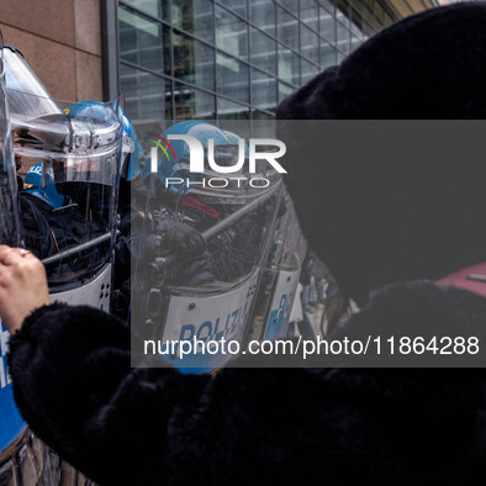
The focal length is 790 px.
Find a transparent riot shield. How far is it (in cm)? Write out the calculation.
Location: (65, 185)
Endpoints: (19, 54), (90, 304)
Apparent size = √((90 − 19)² + (304 − 54)²) = 260 px
True size ≈ 60.0 cm
Distance = focal length × true size ÷ apparent size = 790 × 60.0 ÷ 260 = 182.3 cm
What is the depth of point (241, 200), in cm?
212.6
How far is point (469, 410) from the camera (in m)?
0.827
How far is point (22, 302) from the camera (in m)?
1.088
